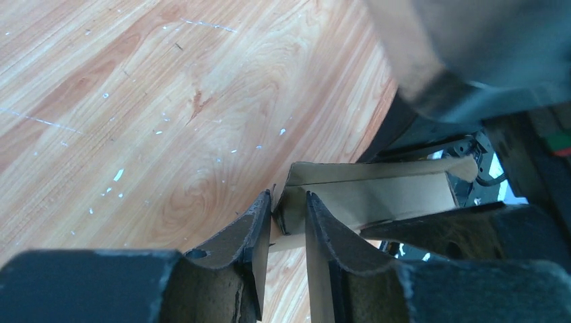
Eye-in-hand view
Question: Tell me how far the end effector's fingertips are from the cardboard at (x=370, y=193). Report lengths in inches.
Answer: 1.9

